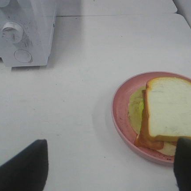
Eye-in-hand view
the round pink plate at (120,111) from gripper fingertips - 315 millimeters
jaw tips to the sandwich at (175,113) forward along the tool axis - 241 millimeters
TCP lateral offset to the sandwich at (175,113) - 115 millimeters right
